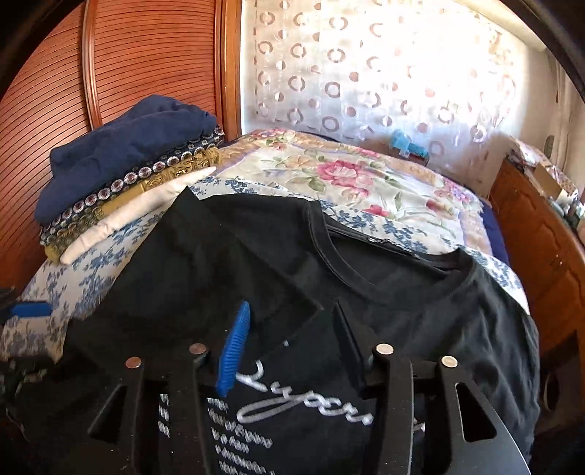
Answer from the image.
- pixel (105,158) depth (from camera): 18.8 centimeters
- pixel (222,234) depth (from camera): 16.9 centimeters
- pixel (326,274) depth (from camera): 15.6 centimeters
- pixel (324,234) depth (from camera): 17.7 centimeters
- pixel (244,154) depth (from camera): 82.2 centimeters
- pixel (310,187) depth (from camera): 68.6 centimeters
- depth to pixel (408,221): 61.7 centimeters
- est. distance pixel (105,158) to pixel (408,221): 71.4 centimeters
